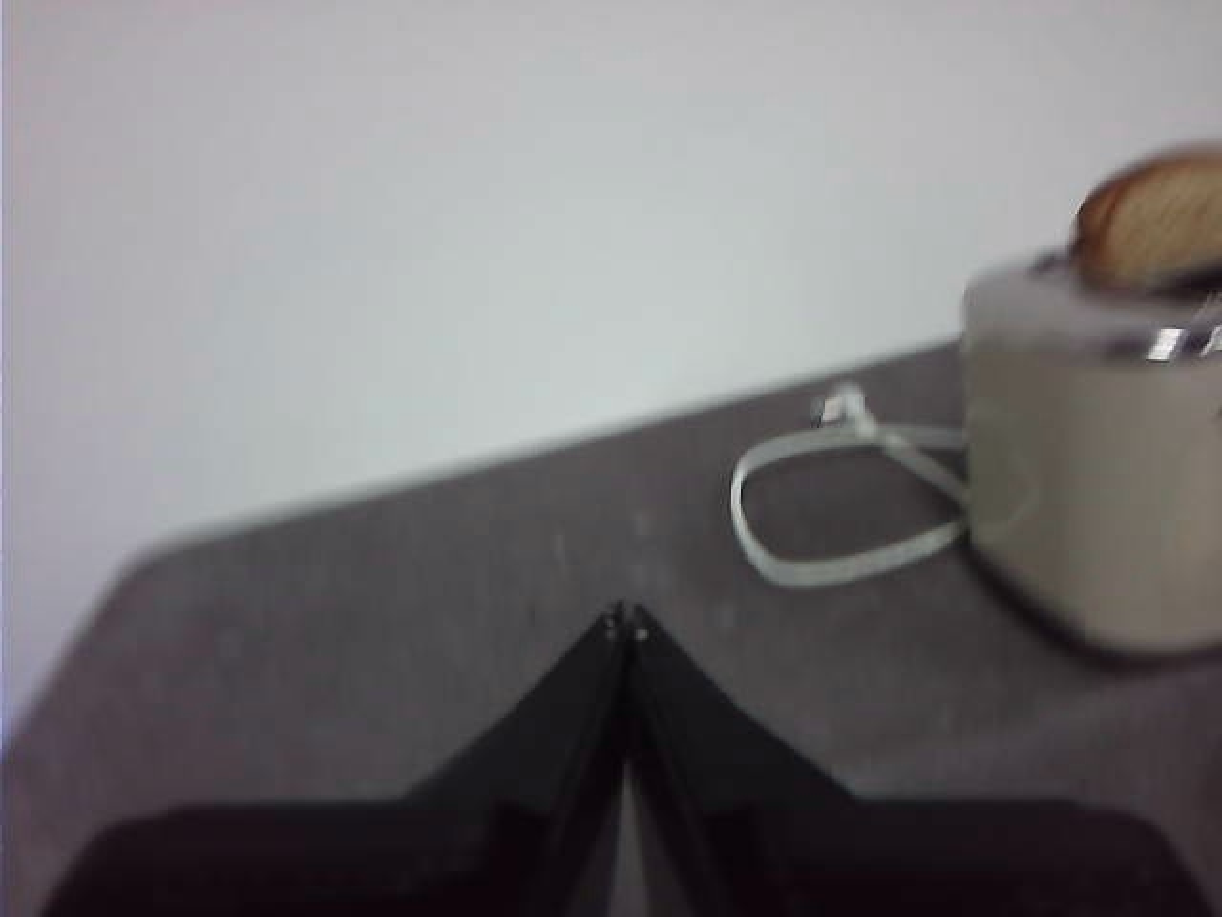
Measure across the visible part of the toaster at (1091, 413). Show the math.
Real size ≈ 17.0 cm
Endpoints: (1091, 289), (1091, 642)
Size in pixels = 642 - 289 = 353 px
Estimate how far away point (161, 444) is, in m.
0.77
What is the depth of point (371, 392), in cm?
79.3
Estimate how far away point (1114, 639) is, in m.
0.42
